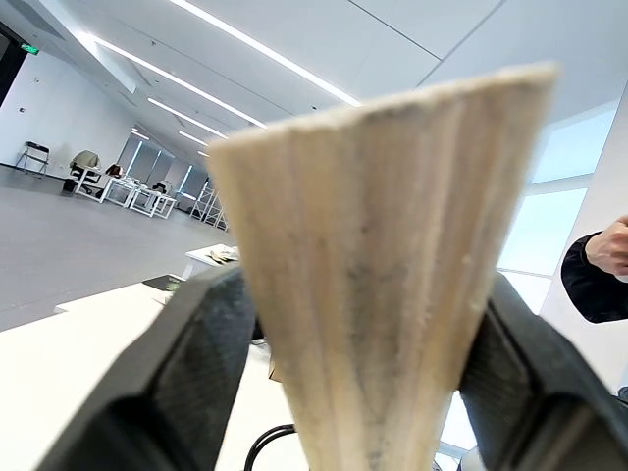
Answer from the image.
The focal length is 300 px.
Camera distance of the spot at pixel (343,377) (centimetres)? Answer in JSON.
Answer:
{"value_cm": 6.8}
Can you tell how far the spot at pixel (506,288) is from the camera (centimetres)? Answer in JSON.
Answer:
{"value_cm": 6.5}
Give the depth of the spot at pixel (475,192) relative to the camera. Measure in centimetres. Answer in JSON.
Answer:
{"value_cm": 5.1}
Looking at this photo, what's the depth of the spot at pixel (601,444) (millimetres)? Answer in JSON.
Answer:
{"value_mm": 43}
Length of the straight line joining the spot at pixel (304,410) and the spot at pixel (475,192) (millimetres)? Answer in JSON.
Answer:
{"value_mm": 65}
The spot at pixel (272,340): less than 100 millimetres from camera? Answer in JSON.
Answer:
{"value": true}
